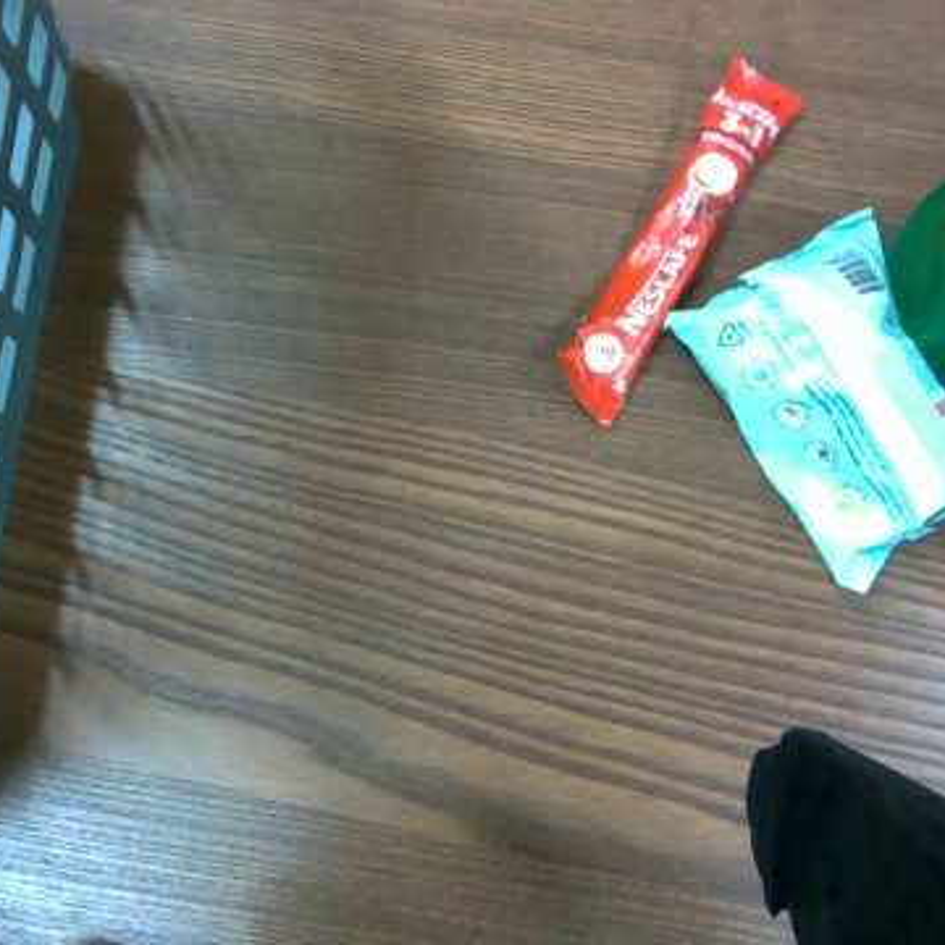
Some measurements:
How far does the barcode located at (x=851, y=263) sit to either side of the jaws, in mm? A rough figure will do.
Answer: 175 to the right
What's the horizontal offset of the red sachet located at (x=754, y=108) from the tool tip in this view, in mm? A rough figure will do.
Answer: 155 to the right
In the wrist-mounted camera's picture, how far above or below the tool's aim does the red sachet located at (x=754, y=108) appear, in mm? A rough figure will do.
Answer: 55 up
In the gripper frame, how far must I translate up or down so I'm aligned with the barcode located at (x=851, y=263), in mm? A rough figure will do.
Answer: 7 up
